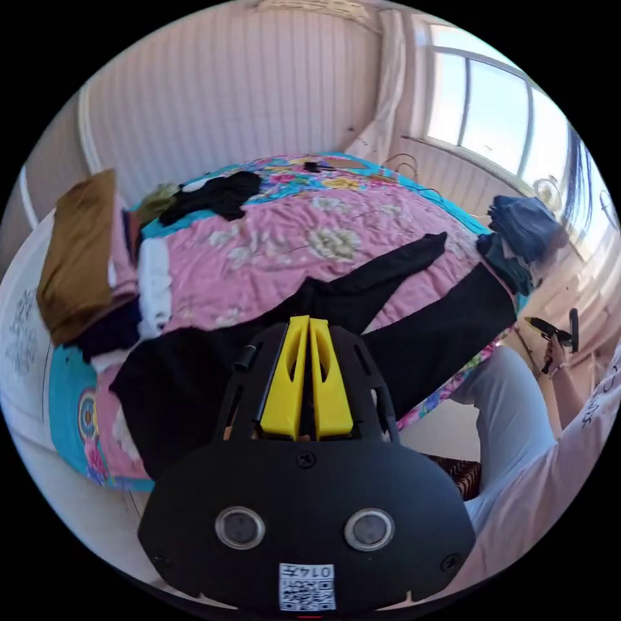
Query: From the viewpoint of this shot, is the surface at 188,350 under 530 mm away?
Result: Yes
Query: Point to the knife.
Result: There isn't a knife in this view.
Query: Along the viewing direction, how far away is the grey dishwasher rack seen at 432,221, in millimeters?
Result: I'd need a view that shows the grey dishwasher rack, and this one doesn't.
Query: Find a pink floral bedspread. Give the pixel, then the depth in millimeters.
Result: 272,259, 523 mm
